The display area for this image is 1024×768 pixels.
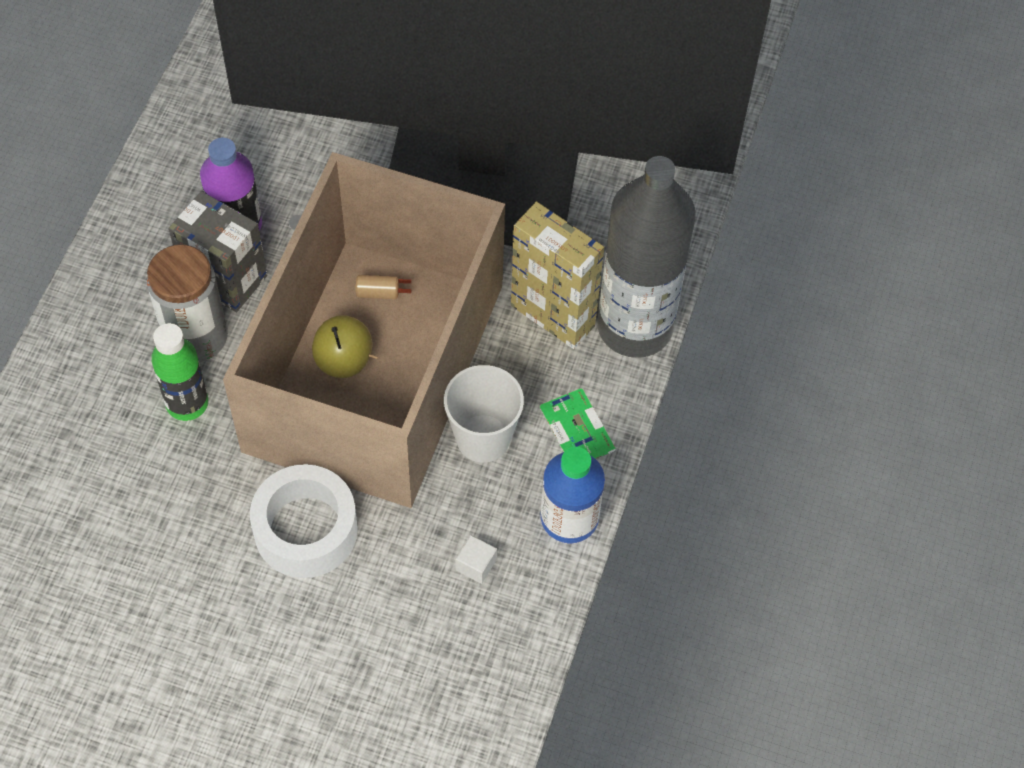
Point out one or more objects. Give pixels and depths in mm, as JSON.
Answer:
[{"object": "cube", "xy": [476, 559], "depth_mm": 1945}, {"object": "card", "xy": [577, 424], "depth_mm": 2058}]

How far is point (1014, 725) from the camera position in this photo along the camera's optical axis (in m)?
2.773

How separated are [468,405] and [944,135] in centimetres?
156.5

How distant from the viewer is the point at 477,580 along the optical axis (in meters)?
1.964

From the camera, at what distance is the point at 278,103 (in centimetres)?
212.8

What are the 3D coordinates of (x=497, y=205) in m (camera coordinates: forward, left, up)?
(1.992, 0.016, 0.192)

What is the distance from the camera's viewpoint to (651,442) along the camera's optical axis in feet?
9.794

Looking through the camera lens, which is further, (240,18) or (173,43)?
(173,43)

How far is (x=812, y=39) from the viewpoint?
11.093 feet

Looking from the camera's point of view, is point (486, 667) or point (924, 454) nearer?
point (486, 667)

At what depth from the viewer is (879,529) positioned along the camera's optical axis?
2.921 m

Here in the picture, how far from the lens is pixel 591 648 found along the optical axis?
9.243 feet

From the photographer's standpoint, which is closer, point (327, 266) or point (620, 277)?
point (620, 277)

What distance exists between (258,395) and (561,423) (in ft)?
1.176

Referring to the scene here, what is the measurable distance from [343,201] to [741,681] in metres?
1.108

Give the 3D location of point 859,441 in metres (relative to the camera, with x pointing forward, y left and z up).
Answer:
(2.994, -0.563, -0.093)

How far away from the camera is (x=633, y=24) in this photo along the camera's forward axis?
1908 mm

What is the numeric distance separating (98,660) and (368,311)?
497 millimetres
